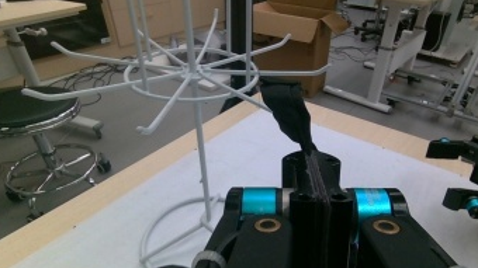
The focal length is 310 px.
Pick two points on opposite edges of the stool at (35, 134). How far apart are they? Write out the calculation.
True size ≈ 40.0 cm
Edge pixels: (13, 90), (62, 188)
Size in the image = √((62 - 13)² + (188 - 90)²) = 110 px
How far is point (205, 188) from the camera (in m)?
0.317
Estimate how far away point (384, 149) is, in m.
0.531
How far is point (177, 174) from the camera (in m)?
0.449
